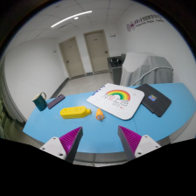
Looking at the yellow power strip located at x=74, y=112, how wide is it?
(a) 0.083 meters
(b) 0.054 meters
-> b
